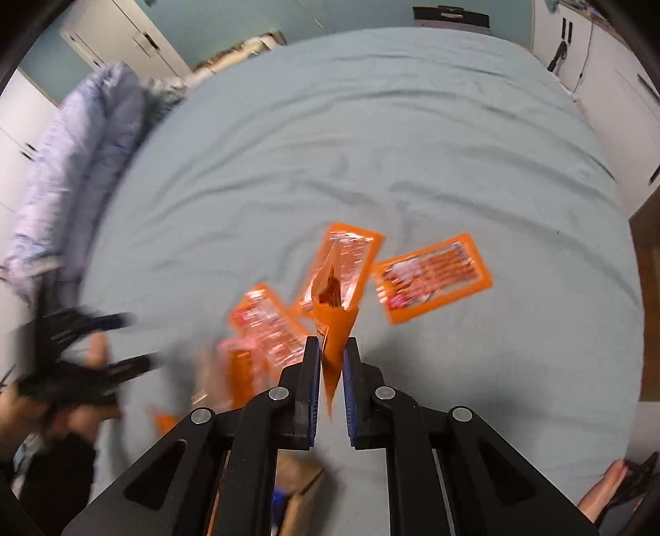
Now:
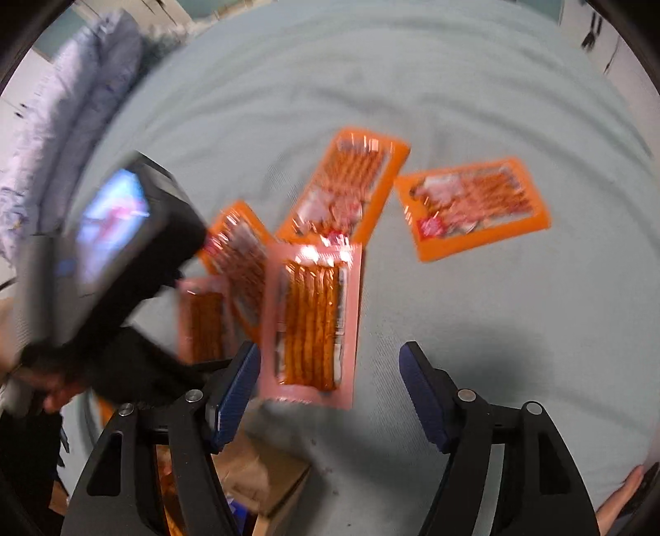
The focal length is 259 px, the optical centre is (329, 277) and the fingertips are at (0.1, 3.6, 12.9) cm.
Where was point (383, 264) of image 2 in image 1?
[365, 328]
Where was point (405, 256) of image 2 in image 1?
[380, 322]
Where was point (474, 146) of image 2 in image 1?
[434, 227]
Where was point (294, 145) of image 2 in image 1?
[296, 236]
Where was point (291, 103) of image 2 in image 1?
[289, 192]
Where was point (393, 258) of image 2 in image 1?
[374, 323]
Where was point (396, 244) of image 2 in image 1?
[374, 314]
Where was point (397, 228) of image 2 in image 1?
[374, 302]
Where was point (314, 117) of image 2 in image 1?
[311, 209]
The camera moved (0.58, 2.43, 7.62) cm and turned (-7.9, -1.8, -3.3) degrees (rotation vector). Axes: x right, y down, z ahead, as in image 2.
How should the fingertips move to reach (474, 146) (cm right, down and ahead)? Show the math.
Same point in image 1: (434, 227)
Lens distortion: too large to triangulate
Depth ≈ 15.4 cm
Right of the camera ≈ 11.0 cm
Down from the camera ≈ -9.9 cm
From the fingertips = (right, down, depth) - fingertips = (11.0, -9.9, 15.4) - (0.1, 3.6, 12.9) = (10.9, -13.5, 2.5) cm
Is that point where the fingertips would close? no
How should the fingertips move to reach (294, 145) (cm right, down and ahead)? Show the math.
Same point in image 1: (296, 236)
Lens distortion: too large to triangulate
Depth ≈ 19.2 cm
Right of the camera ≈ -2.9 cm
Down from the camera ≈ -10.9 cm
From the fingertips = (right, down, depth) - fingertips = (-2.9, -10.9, 19.2) - (0.1, 3.6, 12.9) = (-3.0, -14.5, 6.3) cm
Is that point where the fingertips would close? no
